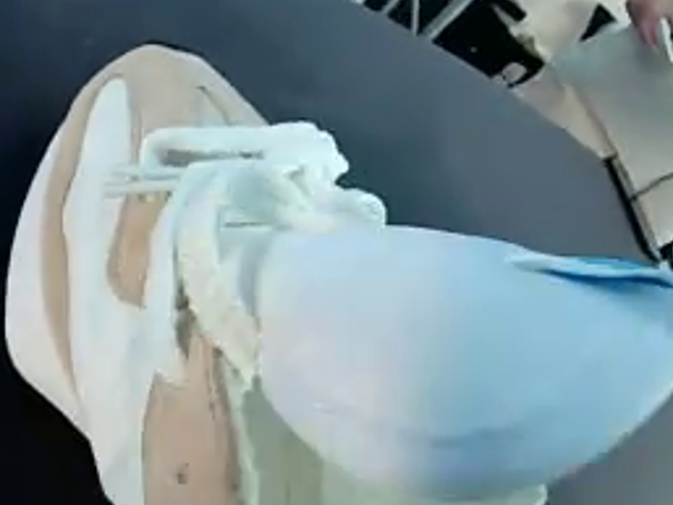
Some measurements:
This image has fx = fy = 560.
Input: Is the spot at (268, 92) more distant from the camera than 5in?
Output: Yep.
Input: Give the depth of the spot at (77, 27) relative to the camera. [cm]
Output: Around 24.8cm.
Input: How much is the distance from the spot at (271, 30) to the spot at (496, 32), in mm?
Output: Around 2190mm.
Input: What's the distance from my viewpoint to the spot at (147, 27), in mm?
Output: Around 279mm.
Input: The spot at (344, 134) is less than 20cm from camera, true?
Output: Nope.
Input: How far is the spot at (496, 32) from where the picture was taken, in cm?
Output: Around 223.0cm.
